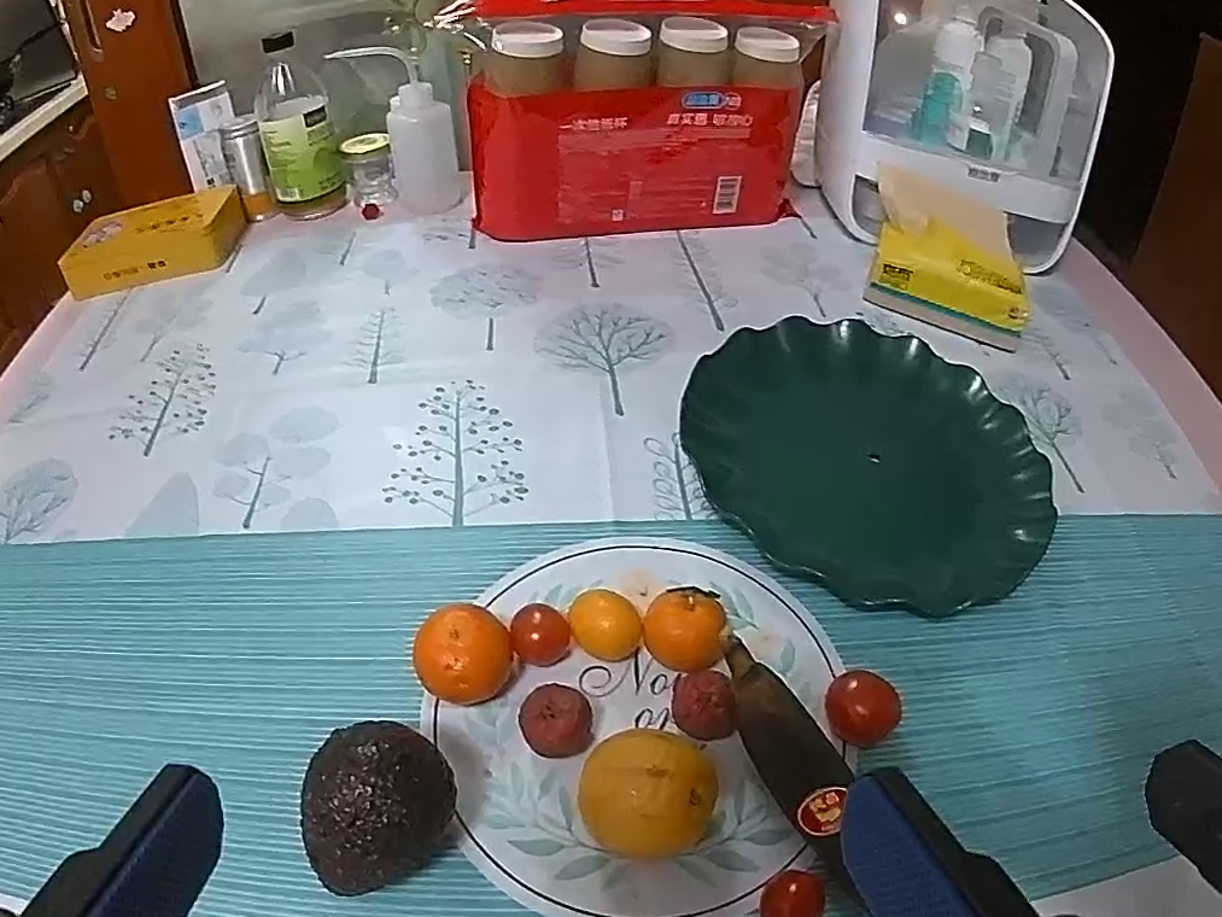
**For the large yellow-orange fruit at pixel [650, 788], the stationary target, which direction must the large orange at pixel [463, 652] be moved horizontally in the image?**
right

**Does the large orange at pixel [463, 652] measure more than 2.3 inches in width?**
no

**Imagine someone sliding the dark green scalloped plate at pixel [872, 467] over to the large yellow-orange fruit at pixel [650, 788]. Right or left, in the image?**
left

**Can you tell whether the large yellow-orange fruit at pixel [650, 788] is farther from the camera or closer to it than the dark green scalloped plate at pixel [872, 467]?**
closer

